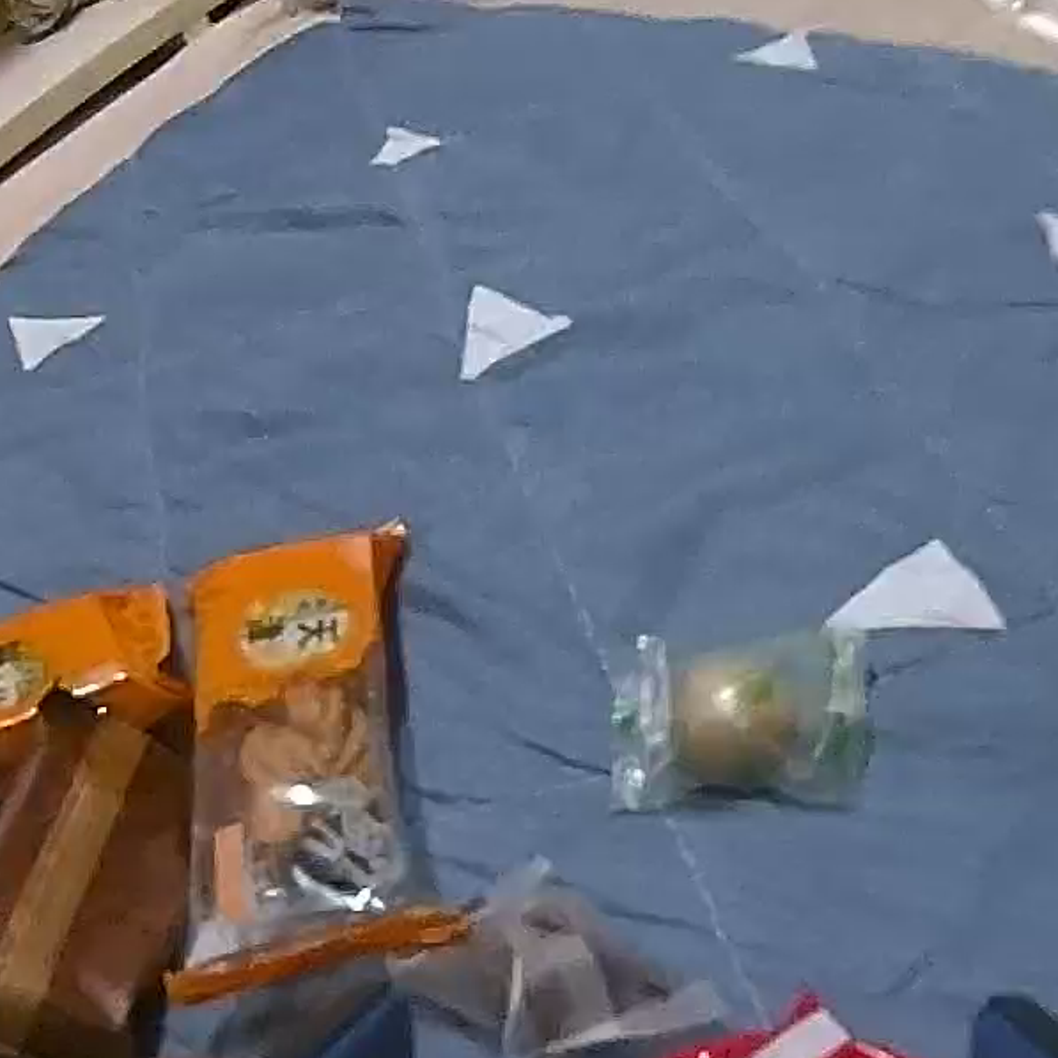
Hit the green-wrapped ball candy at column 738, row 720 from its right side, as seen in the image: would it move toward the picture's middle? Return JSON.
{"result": "yes"}

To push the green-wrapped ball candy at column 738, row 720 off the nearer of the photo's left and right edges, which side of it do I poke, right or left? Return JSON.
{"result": "left"}

